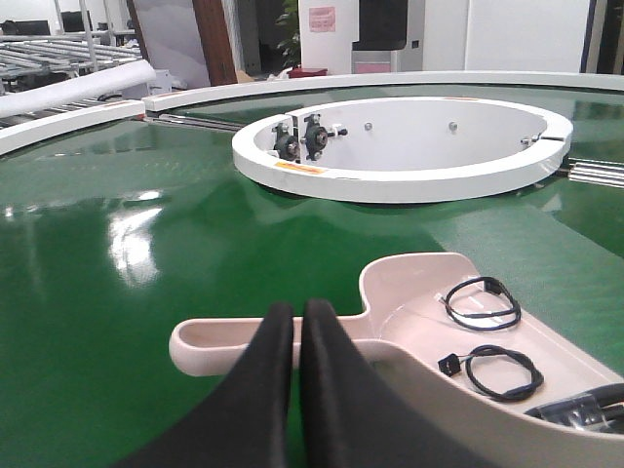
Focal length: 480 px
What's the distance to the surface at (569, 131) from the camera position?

about 0.786 m

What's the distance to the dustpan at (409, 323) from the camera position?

about 0.396 m

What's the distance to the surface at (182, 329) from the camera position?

about 0.254 m

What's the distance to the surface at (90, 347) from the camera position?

about 0.393 m

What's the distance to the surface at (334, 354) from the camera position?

about 0.091 m

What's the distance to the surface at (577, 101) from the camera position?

about 1.214 m

